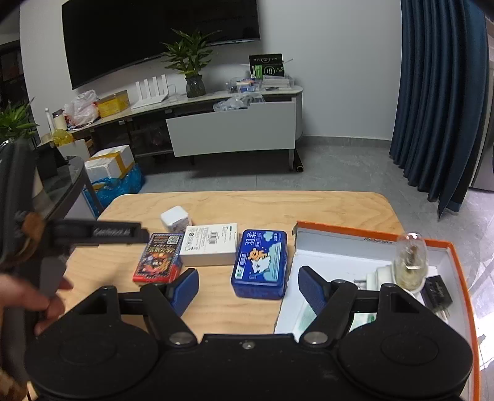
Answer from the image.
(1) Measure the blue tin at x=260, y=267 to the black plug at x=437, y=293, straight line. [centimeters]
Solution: The blue tin at x=260, y=267 and the black plug at x=437, y=293 sit about 22.9 cm from each other.
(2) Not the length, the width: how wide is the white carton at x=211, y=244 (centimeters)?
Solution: To fit around the white carton at x=211, y=244, the fingers should spread 7.7 cm.
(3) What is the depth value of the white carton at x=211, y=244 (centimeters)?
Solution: The white carton at x=211, y=244 sits 30.1 cm from the camera.
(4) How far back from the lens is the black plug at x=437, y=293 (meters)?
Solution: Seen from the camera, the black plug at x=437, y=293 lies at a depth of 0.199 m.
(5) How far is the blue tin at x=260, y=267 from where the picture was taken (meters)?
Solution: Seen from the camera, the blue tin at x=260, y=267 lies at a depth of 0.257 m.
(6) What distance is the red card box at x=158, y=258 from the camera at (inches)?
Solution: Relative to the camera, the red card box at x=158, y=258 sits at a depth of 11.6 in.
